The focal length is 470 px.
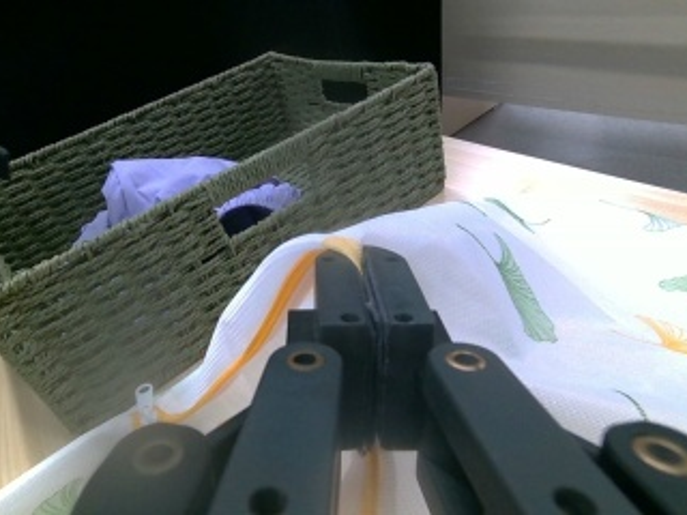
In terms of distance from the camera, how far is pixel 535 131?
1.534m

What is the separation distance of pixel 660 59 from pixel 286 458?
144.3 centimetres

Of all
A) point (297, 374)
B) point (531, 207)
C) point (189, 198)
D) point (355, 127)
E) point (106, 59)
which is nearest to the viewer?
point (297, 374)

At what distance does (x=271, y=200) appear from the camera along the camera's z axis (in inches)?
14.00

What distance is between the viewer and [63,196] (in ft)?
1.513

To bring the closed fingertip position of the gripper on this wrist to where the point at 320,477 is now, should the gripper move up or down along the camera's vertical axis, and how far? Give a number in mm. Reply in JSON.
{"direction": "down", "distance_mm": 17}

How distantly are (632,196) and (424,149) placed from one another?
0.174m

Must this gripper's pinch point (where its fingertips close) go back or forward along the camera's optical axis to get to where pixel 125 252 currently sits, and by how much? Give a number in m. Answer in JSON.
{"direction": "forward", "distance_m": 0.165}

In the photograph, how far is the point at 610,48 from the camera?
1.225m

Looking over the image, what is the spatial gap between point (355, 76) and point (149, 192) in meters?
0.230

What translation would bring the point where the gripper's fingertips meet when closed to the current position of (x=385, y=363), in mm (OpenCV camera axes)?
(5, 11, -36)

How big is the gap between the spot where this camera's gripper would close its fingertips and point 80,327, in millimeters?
234

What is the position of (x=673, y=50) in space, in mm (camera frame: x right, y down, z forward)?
(775, -489, 1141)

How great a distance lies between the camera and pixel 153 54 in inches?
35.27

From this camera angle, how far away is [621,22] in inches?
46.53

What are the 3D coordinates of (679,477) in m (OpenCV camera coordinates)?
(0.036, 0.024, 0.053)

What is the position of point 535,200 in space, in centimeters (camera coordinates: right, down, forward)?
(16.7, -5.0, 41.7)

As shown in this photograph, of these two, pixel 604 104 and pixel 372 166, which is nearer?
pixel 372 166

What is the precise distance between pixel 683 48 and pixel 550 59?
304 mm

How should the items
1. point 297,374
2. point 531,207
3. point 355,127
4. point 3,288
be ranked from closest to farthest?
point 297,374 < point 3,288 < point 355,127 < point 531,207

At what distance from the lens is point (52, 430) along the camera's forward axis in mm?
313

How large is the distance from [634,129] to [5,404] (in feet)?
5.373

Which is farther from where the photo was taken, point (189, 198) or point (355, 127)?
point (355, 127)

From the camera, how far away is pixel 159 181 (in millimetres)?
411

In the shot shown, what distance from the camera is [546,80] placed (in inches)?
54.06

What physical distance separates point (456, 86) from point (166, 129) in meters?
1.295
